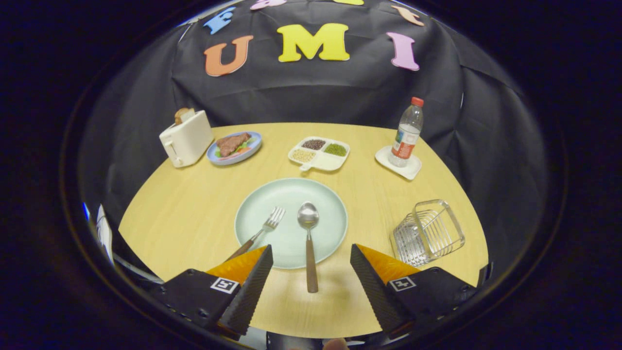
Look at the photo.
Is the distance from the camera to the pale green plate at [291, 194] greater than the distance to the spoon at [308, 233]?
yep
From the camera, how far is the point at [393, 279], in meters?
about 0.069 meters
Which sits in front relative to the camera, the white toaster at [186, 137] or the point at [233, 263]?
the point at [233, 263]
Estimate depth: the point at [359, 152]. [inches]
about 18.4 inches
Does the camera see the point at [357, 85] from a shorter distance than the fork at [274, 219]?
nope
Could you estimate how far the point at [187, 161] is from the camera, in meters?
about 0.387 meters
